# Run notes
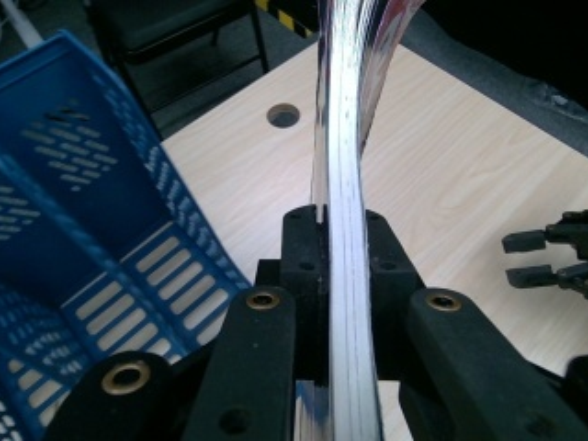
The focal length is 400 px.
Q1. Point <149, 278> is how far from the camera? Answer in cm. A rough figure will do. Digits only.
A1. 48

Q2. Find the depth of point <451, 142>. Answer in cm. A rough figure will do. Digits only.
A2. 57

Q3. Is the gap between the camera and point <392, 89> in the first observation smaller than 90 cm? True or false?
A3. True

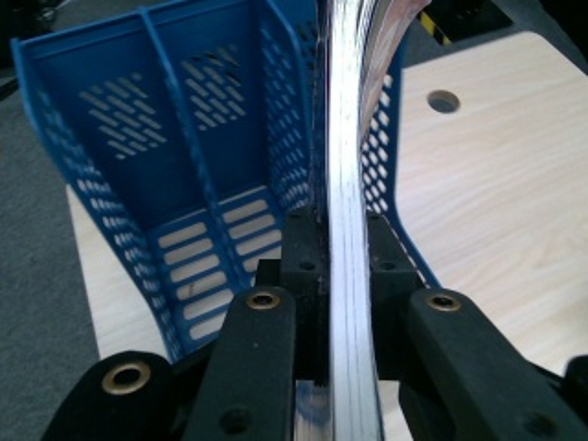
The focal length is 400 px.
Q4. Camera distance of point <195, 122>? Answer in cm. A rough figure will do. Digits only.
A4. 39

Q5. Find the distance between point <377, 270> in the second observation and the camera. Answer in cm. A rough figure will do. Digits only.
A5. 8

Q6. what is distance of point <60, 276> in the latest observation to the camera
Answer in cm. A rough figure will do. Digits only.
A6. 114

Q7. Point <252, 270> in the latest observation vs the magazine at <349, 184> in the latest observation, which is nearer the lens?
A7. magazine at <349, 184> in the latest observation

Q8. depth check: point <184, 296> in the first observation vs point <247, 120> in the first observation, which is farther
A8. point <247, 120> in the first observation

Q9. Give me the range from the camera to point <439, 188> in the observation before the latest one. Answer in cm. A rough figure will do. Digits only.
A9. 53

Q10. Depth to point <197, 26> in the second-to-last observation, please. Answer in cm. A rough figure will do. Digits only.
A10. 112

